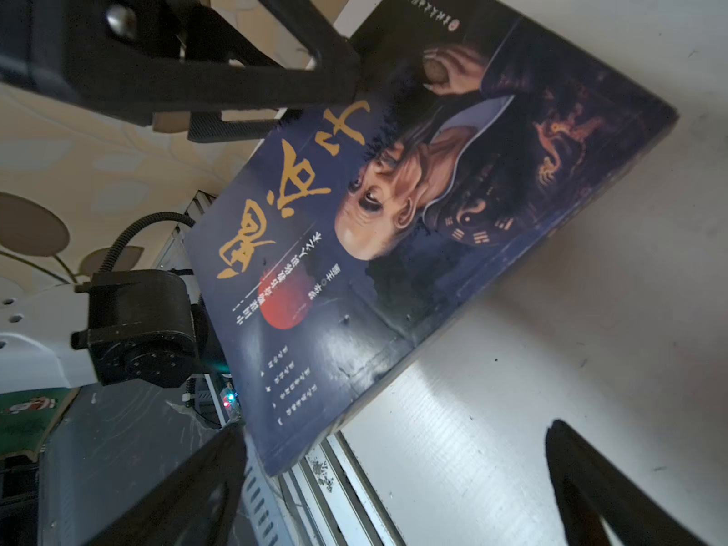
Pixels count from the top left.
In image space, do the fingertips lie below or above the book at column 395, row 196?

Below.

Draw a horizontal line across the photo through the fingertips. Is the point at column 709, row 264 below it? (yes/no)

No.

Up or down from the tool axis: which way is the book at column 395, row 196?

Up.

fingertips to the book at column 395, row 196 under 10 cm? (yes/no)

Yes.

